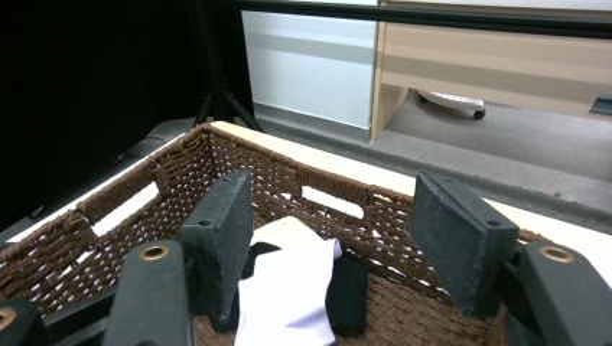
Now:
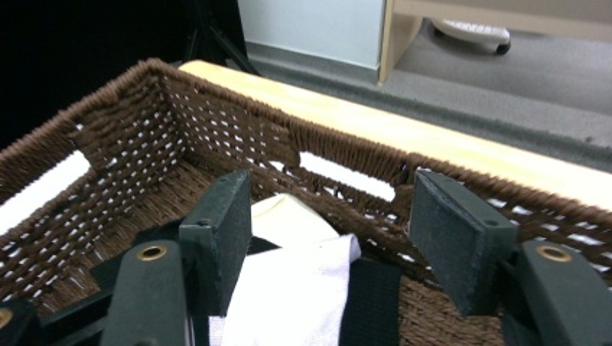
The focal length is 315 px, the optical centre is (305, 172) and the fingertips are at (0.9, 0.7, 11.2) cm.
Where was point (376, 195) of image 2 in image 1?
[351, 214]
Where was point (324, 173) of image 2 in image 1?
[317, 201]
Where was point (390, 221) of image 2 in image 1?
[361, 232]
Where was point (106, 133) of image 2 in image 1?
[171, 170]
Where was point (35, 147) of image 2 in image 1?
[133, 176]
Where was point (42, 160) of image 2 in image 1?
[135, 185]
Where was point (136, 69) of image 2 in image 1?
[194, 129]
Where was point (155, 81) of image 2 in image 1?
[204, 137]
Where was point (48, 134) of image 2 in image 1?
[142, 169]
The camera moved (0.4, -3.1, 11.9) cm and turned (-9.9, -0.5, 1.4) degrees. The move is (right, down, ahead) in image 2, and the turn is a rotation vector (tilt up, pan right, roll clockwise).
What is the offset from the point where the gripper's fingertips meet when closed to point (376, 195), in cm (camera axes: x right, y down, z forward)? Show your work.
Same point in image 1: (351, 214)
Lens distortion: small
With the camera's turn undone = (351, 214) rotated by (9.9, 0.5, -1.4) degrees = (354, 158)
Disparity in y = 158 − 195 = -37 px
Pixels from centre = 158 − 172 = -14 px
Depth = (focal length × move down − pixels from centre × move ahead) / disparity = (315 × (-3.1) − (-14) × 11.9) / (-37) = (-976.5 − (-166.6)) / (-37) = -809.9 / (-37) = 21.9 cm
Right of the camera = (x − centre x) × depth / focal length = (376 − 305) × 21.9 / 315 = 4.9 cm
Down from the camera = (y − centre y) × depth / focal length = (195 − 172) × 21.9 / 315 = 1.6 cm
From the fingertips = (right, down, depth) − fingertips = (4.9, 1.6, 21.9) − (0.9, 0.7, 11.2) = (4.0, 0.9, 10.7) cm
Between the fingers? no
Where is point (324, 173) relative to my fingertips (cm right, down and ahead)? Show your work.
Same point in image 1: (317, 201)
Lens distortion: small
With the camera's turn undone = (317, 201) rotated by (9.9, 0.5, -1.4) degrees = (320, 146)
Disparity in y = 146 − 173 = -27 px
Pixels from centre = 146 − 172 = -26 px
Depth = (focal length × move down − pixels from centre × move ahead) / disparity = (315 × (-3.1) − (-26) × 11.9) / (-27) = (-976.5 − (-309.4)) / (-27) = -667.1 / (-27) = 24.7 cm
Right of the camera = (x − centre x) × depth / focal length = (324 − 305) × 24.7 / 315 = 1.5 cm
Down from the camera = (y − centre y) × depth / focal length = (173 − 172) × 24.7 / 315 = 0.1 cm
From the fingertips = (right, down, depth) − fingertips = (1.5, 0.1, 24.7) − (0.9, 0.7, 11.2) = (0.6, -0.6, 13.5) cm
Between the fingers? no
